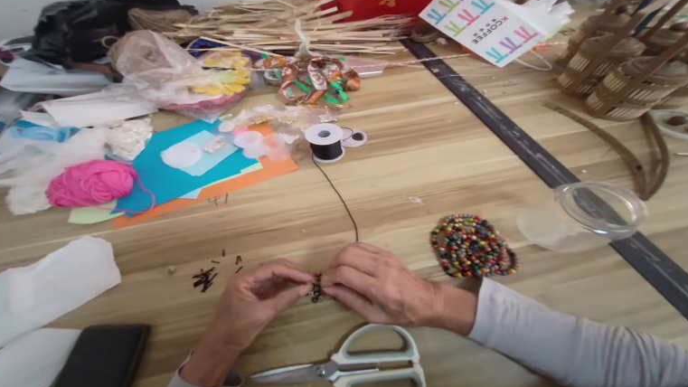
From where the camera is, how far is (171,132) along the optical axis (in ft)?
1.763

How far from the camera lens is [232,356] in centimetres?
30.0

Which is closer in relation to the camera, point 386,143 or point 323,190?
point 323,190

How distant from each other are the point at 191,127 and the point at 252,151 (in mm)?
179

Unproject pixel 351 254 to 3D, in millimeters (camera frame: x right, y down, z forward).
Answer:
(8, 82, 316)

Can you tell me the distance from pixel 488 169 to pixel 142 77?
65.2cm

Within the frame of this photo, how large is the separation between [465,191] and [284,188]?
27.9cm

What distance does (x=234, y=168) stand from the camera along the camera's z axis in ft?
1.574

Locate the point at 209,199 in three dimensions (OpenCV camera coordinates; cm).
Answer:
(-21.5, 1.1, 45.2)

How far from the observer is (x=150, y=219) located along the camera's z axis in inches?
17.19

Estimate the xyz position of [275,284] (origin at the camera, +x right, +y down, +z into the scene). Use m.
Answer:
(-0.082, 0.138, 0.359)

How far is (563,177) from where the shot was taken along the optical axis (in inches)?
17.22

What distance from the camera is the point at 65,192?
0.419 m

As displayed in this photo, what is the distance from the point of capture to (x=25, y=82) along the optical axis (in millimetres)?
485

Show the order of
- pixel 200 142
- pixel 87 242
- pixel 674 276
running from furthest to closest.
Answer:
pixel 200 142
pixel 87 242
pixel 674 276

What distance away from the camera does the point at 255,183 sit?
0.462 metres

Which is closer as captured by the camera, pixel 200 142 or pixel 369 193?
pixel 369 193

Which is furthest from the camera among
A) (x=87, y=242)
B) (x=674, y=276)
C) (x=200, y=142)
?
(x=200, y=142)

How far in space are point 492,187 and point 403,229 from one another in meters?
0.165

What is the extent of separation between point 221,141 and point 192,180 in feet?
0.357

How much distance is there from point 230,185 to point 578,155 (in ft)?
1.884

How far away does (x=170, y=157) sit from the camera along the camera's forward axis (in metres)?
0.493

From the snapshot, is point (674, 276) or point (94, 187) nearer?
point (674, 276)
